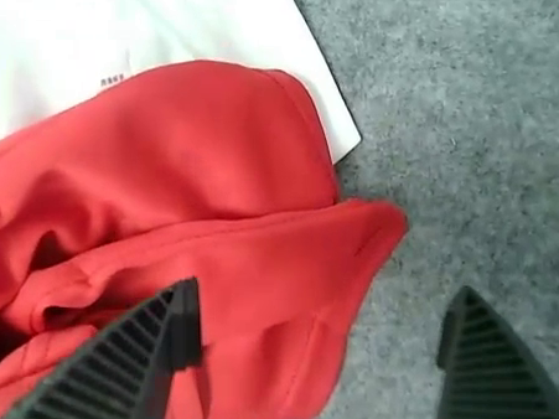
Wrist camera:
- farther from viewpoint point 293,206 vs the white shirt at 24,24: point 293,206
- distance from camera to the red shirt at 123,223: 0.16 m
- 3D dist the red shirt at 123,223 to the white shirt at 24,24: 0.07 m
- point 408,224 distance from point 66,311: 0.15 m
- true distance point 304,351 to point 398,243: 0.06 m
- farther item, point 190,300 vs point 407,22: point 407,22
